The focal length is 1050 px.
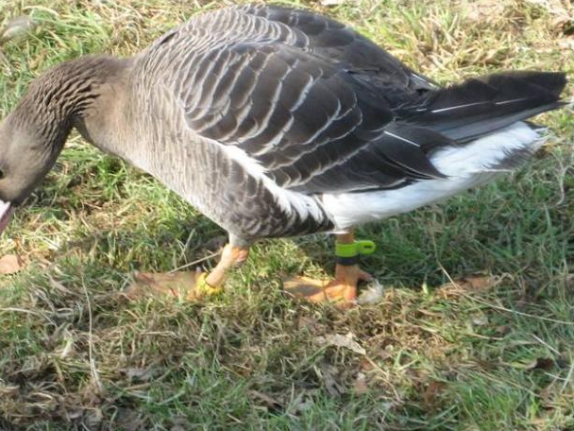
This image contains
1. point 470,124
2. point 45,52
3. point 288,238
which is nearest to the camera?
point 470,124

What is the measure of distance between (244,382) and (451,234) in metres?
1.33

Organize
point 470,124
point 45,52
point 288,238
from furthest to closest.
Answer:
1. point 45,52
2. point 288,238
3. point 470,124

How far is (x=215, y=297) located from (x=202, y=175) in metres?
0.70

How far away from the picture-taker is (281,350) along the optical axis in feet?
15.2

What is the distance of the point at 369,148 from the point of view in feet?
14.3

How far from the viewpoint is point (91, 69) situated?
480cm

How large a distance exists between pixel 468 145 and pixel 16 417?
2173 millimetres

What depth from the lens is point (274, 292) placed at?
4.89 meters

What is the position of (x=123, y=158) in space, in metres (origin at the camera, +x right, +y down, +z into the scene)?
(-0.77, -0.27, 4.89)

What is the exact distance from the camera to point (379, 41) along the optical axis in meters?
6.12

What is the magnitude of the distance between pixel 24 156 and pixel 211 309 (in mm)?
1087

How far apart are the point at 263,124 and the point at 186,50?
0.57 m

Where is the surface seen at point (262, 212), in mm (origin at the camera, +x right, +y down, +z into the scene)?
(-103, -14, 4477)

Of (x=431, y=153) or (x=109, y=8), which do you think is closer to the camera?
(x=431, y=153)

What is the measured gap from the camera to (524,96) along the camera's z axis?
4220mm

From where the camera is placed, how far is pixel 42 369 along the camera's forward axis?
455 cm

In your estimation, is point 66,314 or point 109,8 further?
point 109,8

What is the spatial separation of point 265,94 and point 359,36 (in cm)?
72

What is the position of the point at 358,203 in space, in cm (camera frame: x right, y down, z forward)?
(30, -5, 444)

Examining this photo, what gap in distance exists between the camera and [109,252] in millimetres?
5076

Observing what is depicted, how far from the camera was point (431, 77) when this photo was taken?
19.3 feet
